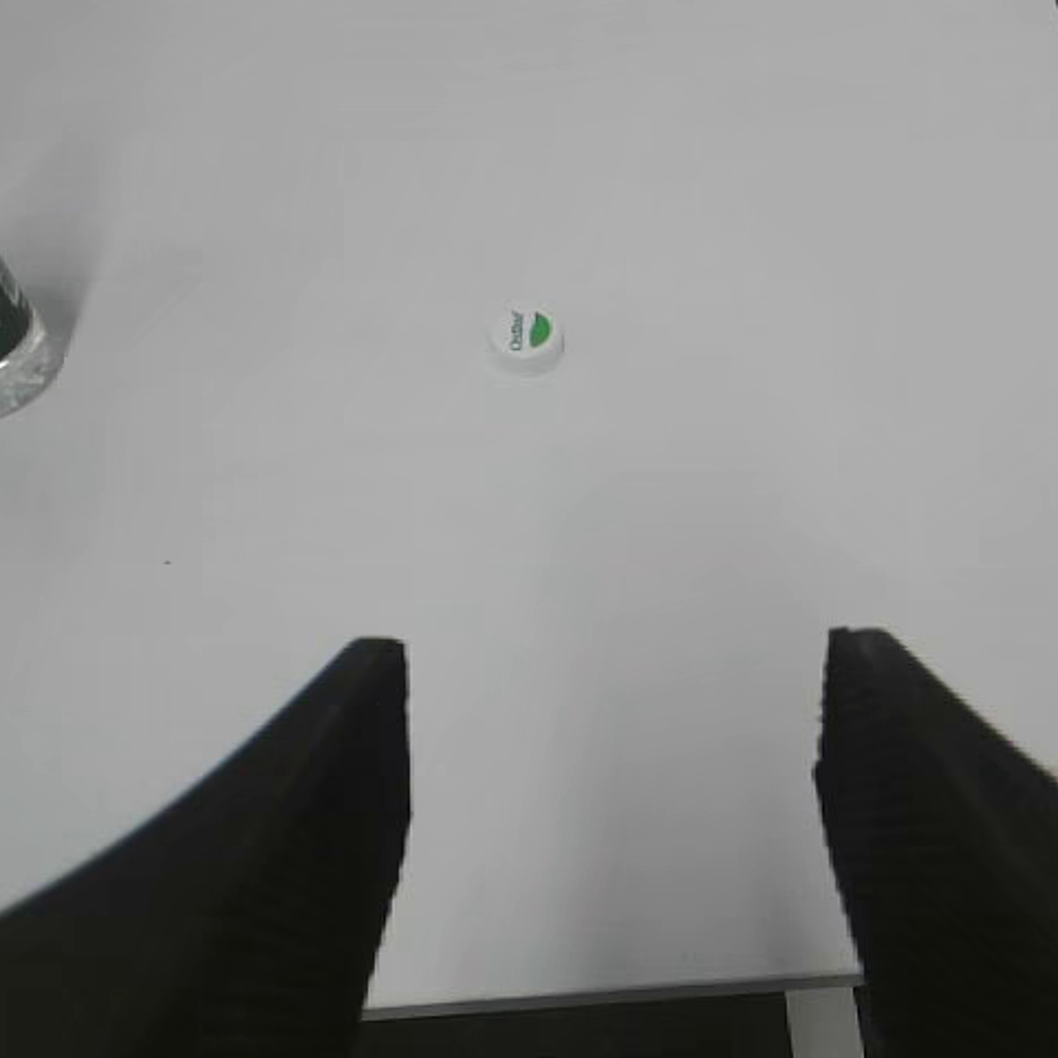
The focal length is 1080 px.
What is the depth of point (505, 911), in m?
0.332
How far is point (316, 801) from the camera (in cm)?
8.7
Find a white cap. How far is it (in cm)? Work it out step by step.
Position in the image: (525, 336)
Endpoints: (502, 315), (552, 365)
Span in pixels = sqrt((552 - 502)**2 + (365 - 315)**2) = 71 px
Physical span ~ 3.2 cm
Distance from the camera = focal length * physical span / span in pixels = 1080 * 3.2 / 71 = 48.7 cm
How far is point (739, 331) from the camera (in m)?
0.487
